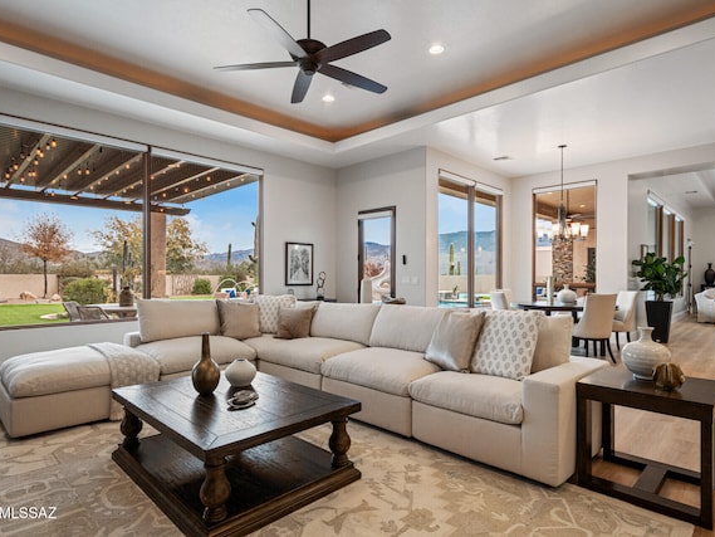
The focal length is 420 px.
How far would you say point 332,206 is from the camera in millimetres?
7759

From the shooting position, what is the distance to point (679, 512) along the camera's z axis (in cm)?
211

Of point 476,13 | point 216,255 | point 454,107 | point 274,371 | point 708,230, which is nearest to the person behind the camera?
point 476,13

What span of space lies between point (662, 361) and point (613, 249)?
5644 mm

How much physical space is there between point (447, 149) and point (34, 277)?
5748 mm

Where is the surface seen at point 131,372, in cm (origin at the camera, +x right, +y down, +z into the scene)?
(-188, 87, 350)

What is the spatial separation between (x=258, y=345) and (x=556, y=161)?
5946 mm

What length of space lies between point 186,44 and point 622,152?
257 inches

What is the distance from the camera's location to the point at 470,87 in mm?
5118

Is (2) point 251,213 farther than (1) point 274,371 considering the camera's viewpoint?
Yes

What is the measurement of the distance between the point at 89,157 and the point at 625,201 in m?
7.99

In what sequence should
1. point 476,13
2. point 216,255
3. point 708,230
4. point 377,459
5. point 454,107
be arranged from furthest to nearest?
point 708,230
point 216,255
point 454,107
point 476,13
point 377,459

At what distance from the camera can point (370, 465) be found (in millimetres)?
2668

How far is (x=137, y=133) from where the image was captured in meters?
5.34

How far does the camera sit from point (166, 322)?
4.35 metres

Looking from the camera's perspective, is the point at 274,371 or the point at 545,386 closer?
the point at 545,386

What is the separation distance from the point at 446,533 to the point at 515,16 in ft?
12.7

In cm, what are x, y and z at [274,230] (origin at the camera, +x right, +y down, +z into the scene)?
(-134, -61, 680)

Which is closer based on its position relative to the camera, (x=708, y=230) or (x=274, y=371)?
(x=274, y=371)

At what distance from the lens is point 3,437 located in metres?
3.05

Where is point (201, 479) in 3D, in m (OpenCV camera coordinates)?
(-0.85, 1.15, 2.31)

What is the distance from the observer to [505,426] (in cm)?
255

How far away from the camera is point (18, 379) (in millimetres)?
3016
